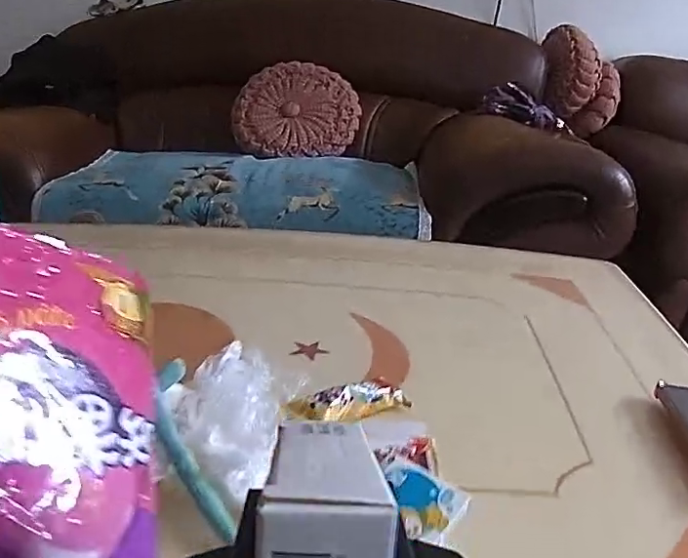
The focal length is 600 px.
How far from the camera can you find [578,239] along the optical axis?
4.171 ft

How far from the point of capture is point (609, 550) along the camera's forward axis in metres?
0.352

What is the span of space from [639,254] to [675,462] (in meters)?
1.070

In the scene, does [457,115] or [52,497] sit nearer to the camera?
[52,497]

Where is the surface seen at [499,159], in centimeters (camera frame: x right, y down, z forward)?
(33.7, -26.6, 126.8)

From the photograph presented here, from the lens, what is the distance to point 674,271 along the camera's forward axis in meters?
1.294

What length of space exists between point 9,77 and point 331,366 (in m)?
1.653

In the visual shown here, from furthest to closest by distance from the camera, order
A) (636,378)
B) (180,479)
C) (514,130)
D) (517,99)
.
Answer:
1. (517,99)
2. (514,130)
3. (636,378)
4. (180,479)

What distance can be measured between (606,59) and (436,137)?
2.783 ft

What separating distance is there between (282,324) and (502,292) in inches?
11.82

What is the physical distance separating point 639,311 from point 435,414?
0.408 m

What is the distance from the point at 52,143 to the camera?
4.827ft

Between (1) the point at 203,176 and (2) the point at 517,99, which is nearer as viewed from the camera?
(1) the point at 203,176

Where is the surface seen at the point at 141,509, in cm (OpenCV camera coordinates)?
(-6.2, 7.0, 16.7)

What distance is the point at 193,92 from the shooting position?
5.921ft

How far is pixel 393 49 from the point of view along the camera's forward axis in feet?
5.715

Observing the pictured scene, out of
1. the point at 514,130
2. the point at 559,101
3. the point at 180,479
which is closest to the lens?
the point at 180,479

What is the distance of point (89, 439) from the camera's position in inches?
6.30

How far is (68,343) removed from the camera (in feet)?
0.552

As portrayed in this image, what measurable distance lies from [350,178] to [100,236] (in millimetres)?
688

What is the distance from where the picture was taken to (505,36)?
1768 mm

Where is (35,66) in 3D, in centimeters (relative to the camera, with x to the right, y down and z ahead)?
(-95.5, -70.2, 164.0)

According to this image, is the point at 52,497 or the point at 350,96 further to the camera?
the point at 350,96
